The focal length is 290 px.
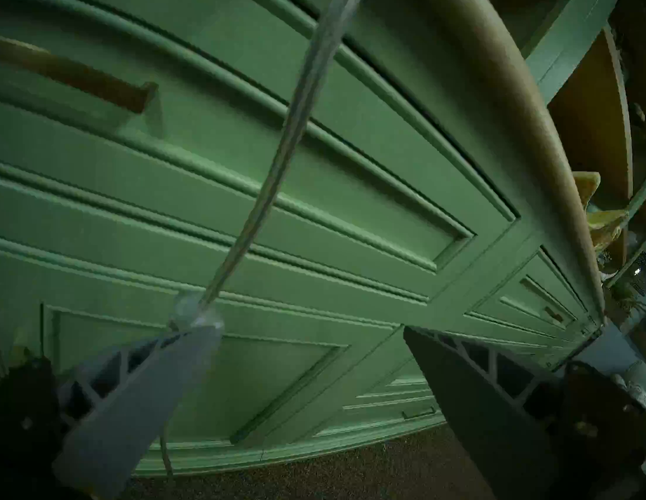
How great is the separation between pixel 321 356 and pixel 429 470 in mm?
904

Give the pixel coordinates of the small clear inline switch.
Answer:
(193, 311)

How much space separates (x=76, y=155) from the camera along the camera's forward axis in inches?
4.63

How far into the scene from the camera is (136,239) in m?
0.16

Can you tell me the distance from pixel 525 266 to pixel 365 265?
10.46 inches

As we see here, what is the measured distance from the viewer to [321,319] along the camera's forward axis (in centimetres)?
28.4

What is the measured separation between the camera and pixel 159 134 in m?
0.13

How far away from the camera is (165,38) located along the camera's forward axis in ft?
0.34

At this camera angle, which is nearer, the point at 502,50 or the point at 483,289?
the point at 502,50

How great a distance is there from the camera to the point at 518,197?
0.26m

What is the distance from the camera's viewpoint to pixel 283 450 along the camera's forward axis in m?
0.61

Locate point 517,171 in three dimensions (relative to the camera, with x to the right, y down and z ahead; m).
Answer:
(0.167, -0.067, 0.232)

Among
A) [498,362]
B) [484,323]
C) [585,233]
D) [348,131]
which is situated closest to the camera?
[498,362]

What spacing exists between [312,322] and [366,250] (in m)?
0.10

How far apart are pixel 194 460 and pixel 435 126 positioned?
646 millimetres

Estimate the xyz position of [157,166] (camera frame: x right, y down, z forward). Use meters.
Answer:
(-0.085, -0.043, 0.137)

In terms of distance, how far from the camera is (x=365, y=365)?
406 millimetres

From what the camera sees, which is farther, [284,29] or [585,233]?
[585,233]
